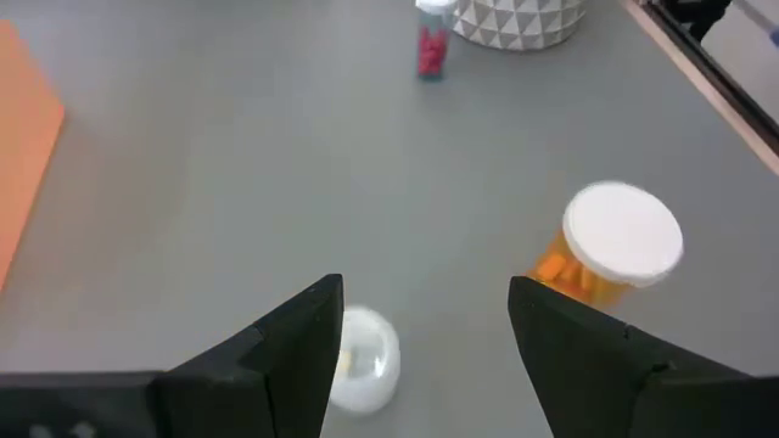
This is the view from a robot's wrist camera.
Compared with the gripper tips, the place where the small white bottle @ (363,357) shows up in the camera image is lower.
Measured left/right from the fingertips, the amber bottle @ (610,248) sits 77 millimetres right.
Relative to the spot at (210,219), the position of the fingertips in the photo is lower.
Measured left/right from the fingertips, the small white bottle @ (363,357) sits 20 millimetres left.
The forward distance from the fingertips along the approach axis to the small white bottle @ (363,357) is 14 millimetres.
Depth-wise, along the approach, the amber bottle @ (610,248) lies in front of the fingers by 48 millimetres.
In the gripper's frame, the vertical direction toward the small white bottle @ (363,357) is down.
